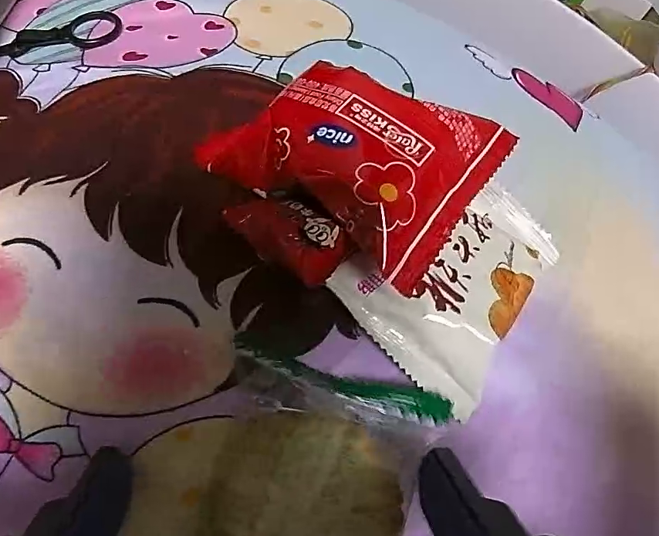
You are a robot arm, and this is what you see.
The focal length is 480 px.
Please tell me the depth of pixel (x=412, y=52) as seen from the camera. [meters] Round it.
0.22m
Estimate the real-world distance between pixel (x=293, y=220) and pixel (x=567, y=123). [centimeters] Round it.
20cm
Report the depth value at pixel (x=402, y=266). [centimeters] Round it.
12cm
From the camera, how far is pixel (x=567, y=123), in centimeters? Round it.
25cm
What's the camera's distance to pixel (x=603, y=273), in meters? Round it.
0.20m
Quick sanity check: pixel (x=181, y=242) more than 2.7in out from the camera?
yes
